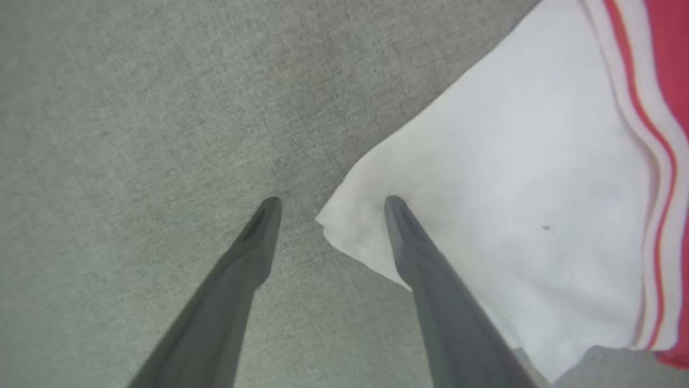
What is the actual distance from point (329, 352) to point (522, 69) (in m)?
0.15

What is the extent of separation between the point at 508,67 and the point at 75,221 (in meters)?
0.20

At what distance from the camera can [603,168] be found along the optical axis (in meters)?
0.10

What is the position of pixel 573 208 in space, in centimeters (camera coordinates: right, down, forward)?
(9.2, 0.8, 10.2)

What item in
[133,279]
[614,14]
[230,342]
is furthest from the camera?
[133,279]

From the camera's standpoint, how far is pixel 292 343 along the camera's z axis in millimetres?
125

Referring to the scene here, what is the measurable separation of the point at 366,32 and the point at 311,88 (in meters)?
0.03

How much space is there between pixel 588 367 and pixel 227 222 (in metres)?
0.19

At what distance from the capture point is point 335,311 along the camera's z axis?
120mm

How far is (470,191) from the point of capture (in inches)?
4.09

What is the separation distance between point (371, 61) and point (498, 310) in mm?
118

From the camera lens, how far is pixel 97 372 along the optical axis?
13.8cm

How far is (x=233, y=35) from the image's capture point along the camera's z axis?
101 mm

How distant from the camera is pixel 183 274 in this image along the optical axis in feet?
0.40

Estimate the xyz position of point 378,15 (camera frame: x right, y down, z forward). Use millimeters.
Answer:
(14, -64, 97)

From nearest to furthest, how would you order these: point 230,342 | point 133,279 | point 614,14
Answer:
point 230,342 < point 614,14 < point 133,279

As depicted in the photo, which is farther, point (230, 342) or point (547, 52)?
point (547, 52)

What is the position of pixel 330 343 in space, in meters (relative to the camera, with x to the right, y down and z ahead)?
(-0.005, 0.073, 0.124)

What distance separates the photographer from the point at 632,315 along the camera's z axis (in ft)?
0.36

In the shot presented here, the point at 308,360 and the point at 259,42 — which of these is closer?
the point at 259,42

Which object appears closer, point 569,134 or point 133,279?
point 569,134

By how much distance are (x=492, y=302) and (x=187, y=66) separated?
0.16 metres

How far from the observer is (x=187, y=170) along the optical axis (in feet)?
0.36
